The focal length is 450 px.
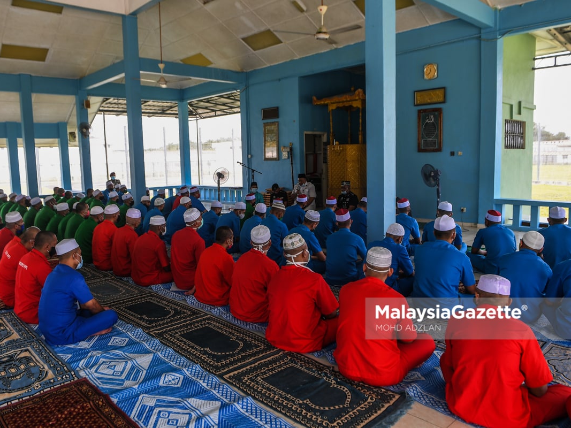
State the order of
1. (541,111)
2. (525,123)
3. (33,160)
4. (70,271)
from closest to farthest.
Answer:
(70,271) < (525,123) < (33,160) < (541,111)

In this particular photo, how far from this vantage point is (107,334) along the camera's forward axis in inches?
154

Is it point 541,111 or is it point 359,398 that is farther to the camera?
point 541,111

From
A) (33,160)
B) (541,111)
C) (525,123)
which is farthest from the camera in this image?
(541,111)

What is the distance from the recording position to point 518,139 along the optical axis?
9.60 metres

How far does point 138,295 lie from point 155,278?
1.17 ft

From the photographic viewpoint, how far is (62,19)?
9288 mm

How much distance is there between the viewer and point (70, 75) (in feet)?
38.8

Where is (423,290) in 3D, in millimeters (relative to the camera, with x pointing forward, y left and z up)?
(4005, -1223, -684)

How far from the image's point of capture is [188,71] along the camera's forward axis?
11.0 m

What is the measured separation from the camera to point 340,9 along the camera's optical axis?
28.6ft

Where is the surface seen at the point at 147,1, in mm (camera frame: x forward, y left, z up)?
(8203, 2544, 3933)

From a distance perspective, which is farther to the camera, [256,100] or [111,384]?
[256,100]

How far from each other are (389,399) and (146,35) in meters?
10.5

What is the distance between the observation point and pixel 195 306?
4.64 meters

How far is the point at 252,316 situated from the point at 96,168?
22.3m

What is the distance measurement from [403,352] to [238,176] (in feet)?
71.1

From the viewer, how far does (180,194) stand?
31.0ft

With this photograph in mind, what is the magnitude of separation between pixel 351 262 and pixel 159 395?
2.63m

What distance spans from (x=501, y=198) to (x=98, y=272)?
280 inches

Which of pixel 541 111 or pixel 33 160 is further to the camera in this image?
pixel 541 111

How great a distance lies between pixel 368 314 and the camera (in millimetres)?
2760

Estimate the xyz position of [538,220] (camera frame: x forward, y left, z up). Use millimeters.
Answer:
(8012, -4470, -109)
